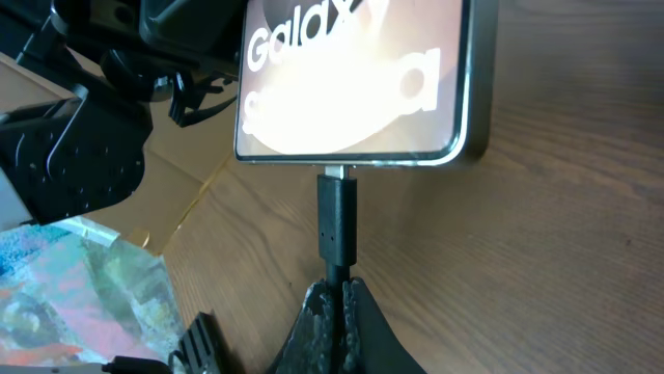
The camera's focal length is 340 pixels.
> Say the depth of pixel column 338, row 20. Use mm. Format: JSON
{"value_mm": 73}
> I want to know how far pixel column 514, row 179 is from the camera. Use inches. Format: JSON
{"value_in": 13.0}
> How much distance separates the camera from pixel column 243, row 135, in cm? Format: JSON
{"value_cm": 10.0}
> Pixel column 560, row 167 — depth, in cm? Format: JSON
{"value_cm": 30.6}
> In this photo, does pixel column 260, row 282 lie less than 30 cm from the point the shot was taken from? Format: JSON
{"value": false}
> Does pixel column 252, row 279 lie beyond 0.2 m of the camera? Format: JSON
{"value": true}
